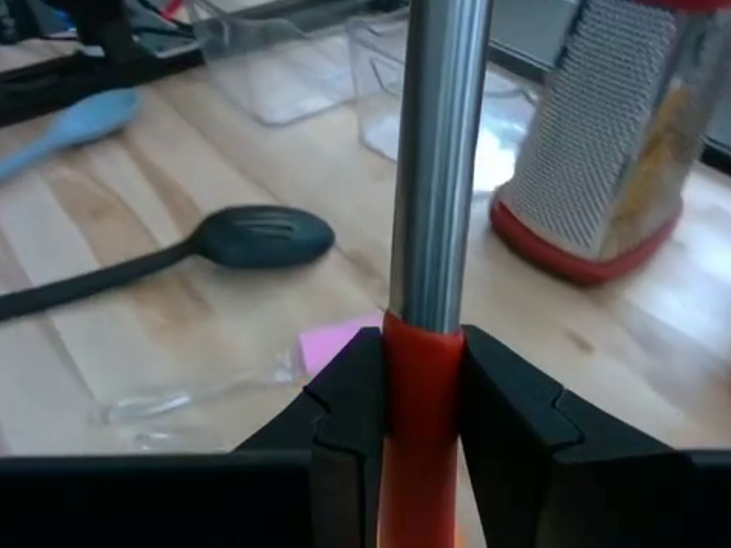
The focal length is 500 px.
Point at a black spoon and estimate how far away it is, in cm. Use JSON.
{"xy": [250, 237], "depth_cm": 35.8}
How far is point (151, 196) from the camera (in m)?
0.421
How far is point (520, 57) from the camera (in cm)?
59.6
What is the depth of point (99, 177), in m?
0.435
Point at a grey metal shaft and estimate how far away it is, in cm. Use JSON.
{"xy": [448, 16], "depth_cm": 8.1}
